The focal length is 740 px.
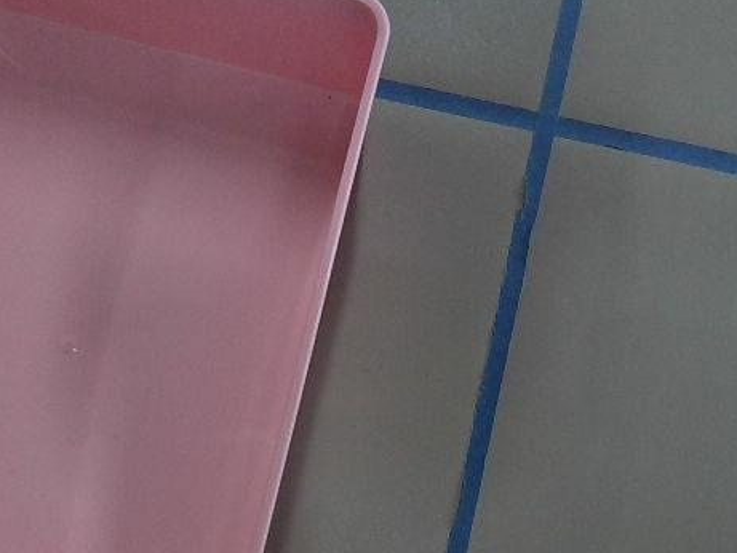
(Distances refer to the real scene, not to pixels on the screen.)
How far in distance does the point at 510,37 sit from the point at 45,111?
0.772ft

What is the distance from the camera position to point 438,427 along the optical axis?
1.204 ft

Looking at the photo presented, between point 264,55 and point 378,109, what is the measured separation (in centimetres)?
6.2

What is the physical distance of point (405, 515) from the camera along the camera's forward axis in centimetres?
36.6

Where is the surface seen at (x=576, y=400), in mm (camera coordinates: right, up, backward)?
(104, -62, -366)

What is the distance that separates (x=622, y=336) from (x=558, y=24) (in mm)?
161

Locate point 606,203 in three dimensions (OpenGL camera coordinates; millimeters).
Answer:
(120, 37, -370)

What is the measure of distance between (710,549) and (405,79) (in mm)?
282

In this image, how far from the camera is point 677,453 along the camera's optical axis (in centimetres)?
36.4

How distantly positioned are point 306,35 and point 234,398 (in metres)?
0.176

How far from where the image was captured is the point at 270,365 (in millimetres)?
369

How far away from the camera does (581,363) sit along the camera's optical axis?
36.7 cm

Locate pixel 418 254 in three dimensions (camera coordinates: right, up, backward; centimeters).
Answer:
(2.5, 1.1, -37.0)

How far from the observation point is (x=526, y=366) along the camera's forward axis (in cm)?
36.7

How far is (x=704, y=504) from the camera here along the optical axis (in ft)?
1.190

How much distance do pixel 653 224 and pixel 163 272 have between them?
24.6cm

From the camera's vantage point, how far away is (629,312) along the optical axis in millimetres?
367

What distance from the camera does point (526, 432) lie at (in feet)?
1.201
